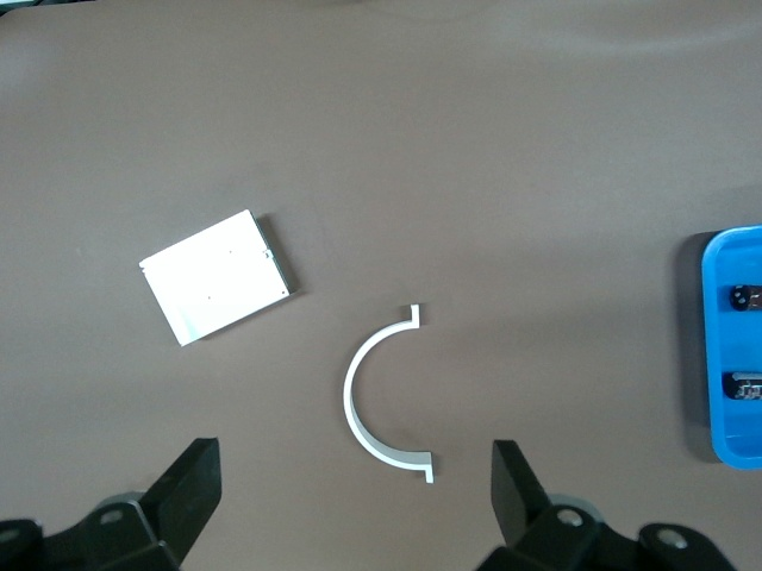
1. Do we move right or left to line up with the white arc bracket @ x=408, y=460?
Compared with the jaws, the white arc bracket @ x=408, y=460 is off to the right.
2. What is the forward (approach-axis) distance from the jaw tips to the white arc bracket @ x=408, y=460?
For the fingertips to be even with the white arc bracket @ x=408, y=460, the arm must advance 33.7 cm.
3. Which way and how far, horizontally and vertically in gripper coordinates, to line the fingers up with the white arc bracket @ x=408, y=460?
The sideways and vertical offset from the gripper's axis to the white arc bracket @ x=408, y=460 is 3.7 cm right and 15.8 cm down.
